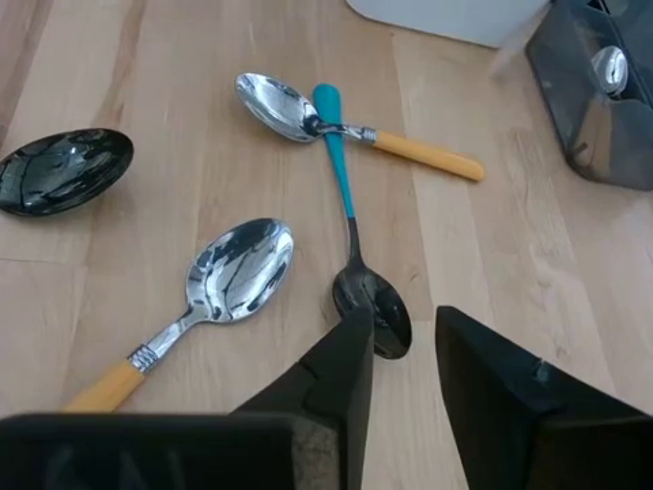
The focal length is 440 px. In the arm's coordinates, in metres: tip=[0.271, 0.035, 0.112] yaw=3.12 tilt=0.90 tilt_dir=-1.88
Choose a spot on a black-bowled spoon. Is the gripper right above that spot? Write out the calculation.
Black-bowled spoon: pixel (63, 169)
Going straight down, the gripper lands at: (291, 401)
Error right in the image ≈ -0.119 m
Error up in the image ≈ 0.089 m
Image right, in the arm's axes = (cos(yaw), sin(yaw)) = (cos(3.12), sin(3.12)) = (-1.000, 0.022)
Image up, in the arm's axes = (-sin(yaw), cos(yaw)) = (-0.022, -1.000)
Move = error right × image right + error up × image up = -0.119 × (-1.000, 0.022) + 0.089 × (-0.022, -1.000) = (0.117, -0.092) m
Target = tip + move = (0.271, 0.035) + (0.117, -0.092) = (0.388, -0.057) m
Distance to move = √(0.117² + (-0.092)²) = 0.149 m
Lined up (within 0.02 m)? 0.149 ≥ 0.02, so no
